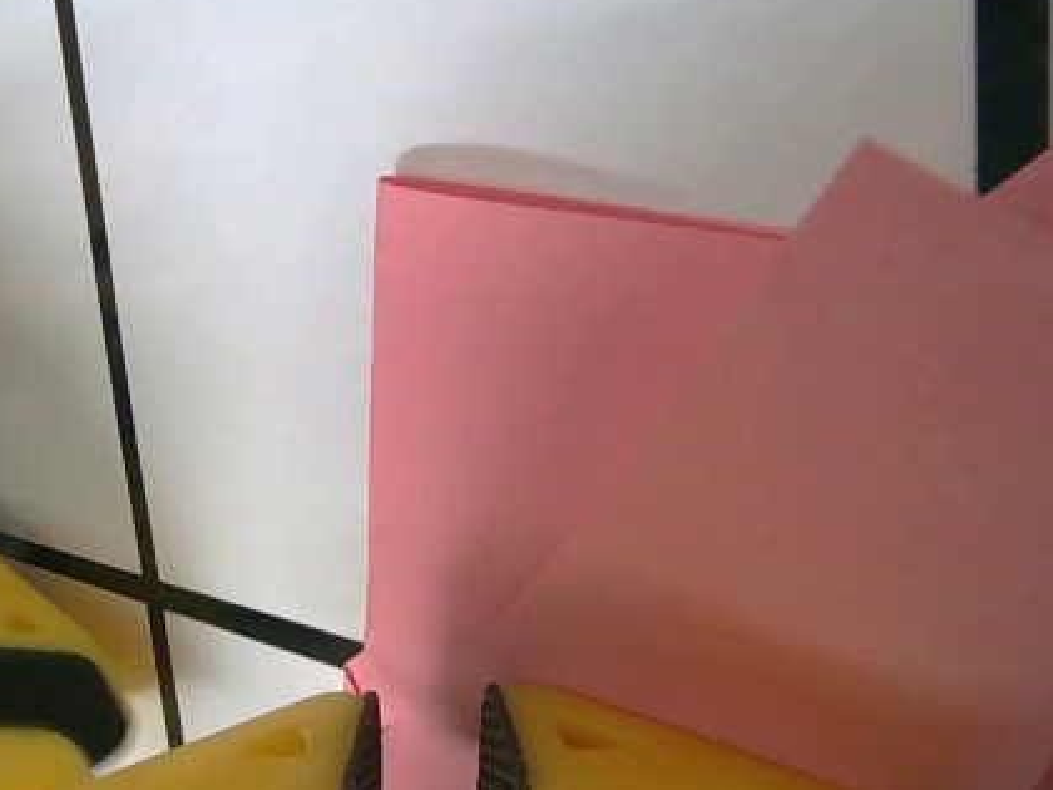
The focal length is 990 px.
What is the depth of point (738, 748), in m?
0.07
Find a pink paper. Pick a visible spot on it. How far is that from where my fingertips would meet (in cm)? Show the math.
Where the fingertips would meet: at (437, 739), depth: about 9.3 cm
Pink paper: at (903, 515), depth: about 6.5 cm
Ahead = object depth - fingertip depth = 6.5 - 9.3 = -2.8 cm
Right of the fingertips: about 3.0 cm
Down from the fingertips: about -2.5 cm
Total distance = sqrt(ahead^2 + right^2 + down^2) = sqrt((-2.8)^2 + 3.0^2 + (-2.5)^2) = 4.8 cm
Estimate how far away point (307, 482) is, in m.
0.11
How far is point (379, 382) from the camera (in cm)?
9.6
